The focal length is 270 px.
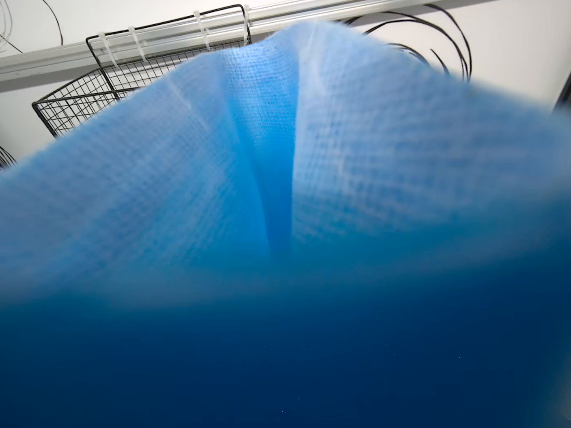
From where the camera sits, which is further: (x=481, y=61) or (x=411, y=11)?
(x=481, y=61)

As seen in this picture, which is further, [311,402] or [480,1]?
[480,1]

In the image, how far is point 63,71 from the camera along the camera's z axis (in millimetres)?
515

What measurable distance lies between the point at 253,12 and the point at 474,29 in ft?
1.114

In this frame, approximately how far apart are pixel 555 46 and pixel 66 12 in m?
0.785

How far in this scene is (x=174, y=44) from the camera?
42.9cm

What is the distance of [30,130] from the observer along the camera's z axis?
0.615 meters

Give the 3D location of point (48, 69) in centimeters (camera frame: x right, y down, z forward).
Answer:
(-40.0, -23.0, 47.7)

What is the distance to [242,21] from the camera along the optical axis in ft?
1.306

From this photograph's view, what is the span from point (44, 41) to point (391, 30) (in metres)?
0.586

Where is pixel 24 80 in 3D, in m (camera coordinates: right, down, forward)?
(-0.495, -0.236, 0.537)

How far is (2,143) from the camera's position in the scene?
64.7 cm

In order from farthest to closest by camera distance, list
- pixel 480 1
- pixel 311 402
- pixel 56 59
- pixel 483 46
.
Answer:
pixel 56 59 → pixel 483 46 → pixel 480 1 → pixel 311 402

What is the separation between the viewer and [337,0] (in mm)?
375

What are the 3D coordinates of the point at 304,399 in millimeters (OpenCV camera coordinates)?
(3, 28, 44)

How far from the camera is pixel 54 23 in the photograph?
46.4 cm

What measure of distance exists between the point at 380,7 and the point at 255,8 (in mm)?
179

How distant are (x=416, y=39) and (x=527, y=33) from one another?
6.61 inches

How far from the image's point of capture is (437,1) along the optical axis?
1.277 ft

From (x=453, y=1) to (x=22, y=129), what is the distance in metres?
0.860

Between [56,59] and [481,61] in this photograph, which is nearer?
[481,61]

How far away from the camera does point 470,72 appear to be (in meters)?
0.446

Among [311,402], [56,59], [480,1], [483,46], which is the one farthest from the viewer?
[56,59]
